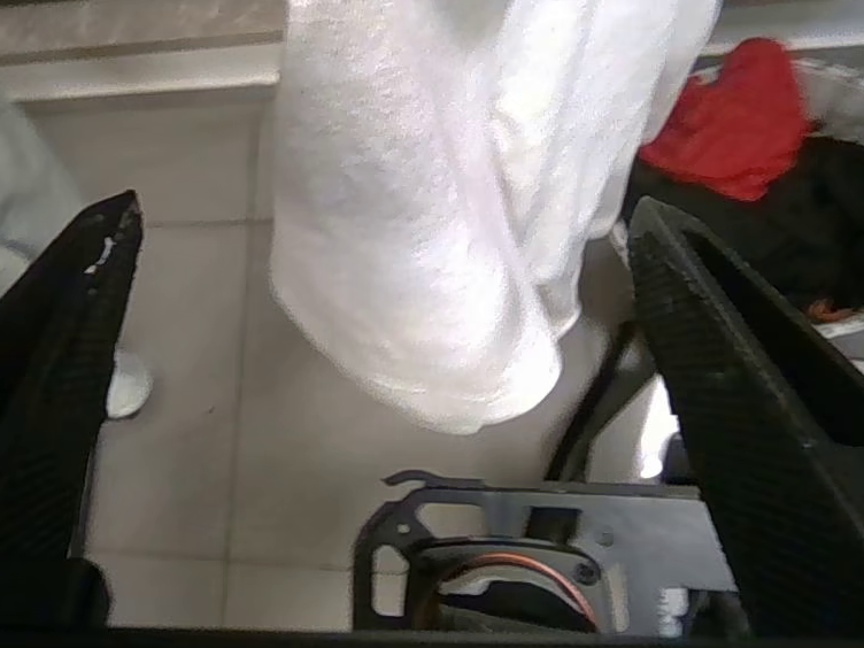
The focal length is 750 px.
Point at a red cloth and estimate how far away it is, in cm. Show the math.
Location: (732, 124)
Edges: (698, 184), (789, 52)
Size in the image = sqrt((789 - 698)**2 + (184 - 52)**2) = 160 px
Real size ~ 18.4 cm
Distance = focal length * real size / size in the image = 750 * 18.4 / 160 = 86.2 cm
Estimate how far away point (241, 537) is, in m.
1.214
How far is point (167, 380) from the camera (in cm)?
131.6
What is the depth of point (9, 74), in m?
1.358
